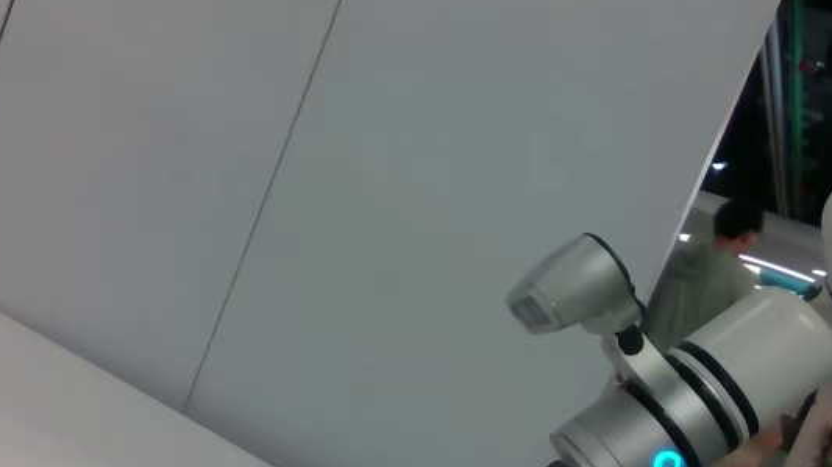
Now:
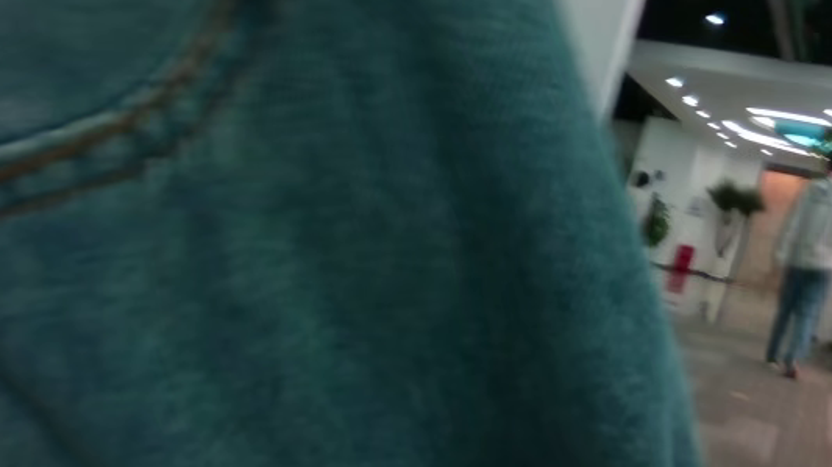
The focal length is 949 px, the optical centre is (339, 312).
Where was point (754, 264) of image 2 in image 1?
hidden
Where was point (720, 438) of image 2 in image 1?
out of view
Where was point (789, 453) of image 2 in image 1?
out of view
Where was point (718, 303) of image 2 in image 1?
hidden
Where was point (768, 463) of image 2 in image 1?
out of view
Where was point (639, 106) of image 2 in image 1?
hidden
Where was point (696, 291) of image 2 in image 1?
hidden
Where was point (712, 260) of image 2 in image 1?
hidden
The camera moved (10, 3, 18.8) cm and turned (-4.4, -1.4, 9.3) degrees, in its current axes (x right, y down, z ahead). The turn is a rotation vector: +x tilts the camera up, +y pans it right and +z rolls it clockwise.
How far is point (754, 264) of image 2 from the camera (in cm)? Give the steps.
In image 1: hidden, so can't triangulate
Estimated depth ≈ 540.9 cm
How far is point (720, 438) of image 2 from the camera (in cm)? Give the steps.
In image 1: out of view, so can't triangulate
Estimated depth ≈ 336.2 cm
